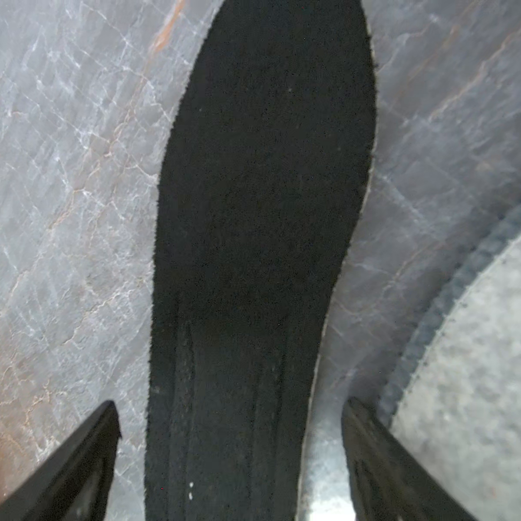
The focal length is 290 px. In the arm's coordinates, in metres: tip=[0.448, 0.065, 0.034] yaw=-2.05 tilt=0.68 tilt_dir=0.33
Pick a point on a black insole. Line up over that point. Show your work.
Black insole: at (264, 181)
Where the gripper would land: (245, 402)
Gap right in the image ~ 0.007 m
Gap up in the image ~ 0.073 m
Image right, in the arm's axes = (cos(yaw), sin(yaw)) = (cos(-2.05), sin(-2.05)) = (-0.461, -0.887)
Image up, in the arm's axes = (-sin(yaw), cos(yaw)) = (0.887, -0.461)
Move = gap right * image right + gap up * image up = 0.007 * (-0.461, -0.887) + 0.073 * (0.887, -0.461) = (0.062, -0.040) m
Target = tip + move = (0.448, 0.065) + (0.062, -0.040) = (0.510, 0.025) m
Length of the move = sqrt(0.062**2 + (-0.040)**2) = 0.074 m
Lined up already (within 0.02 m)? 0.074 >= 0.02, so no
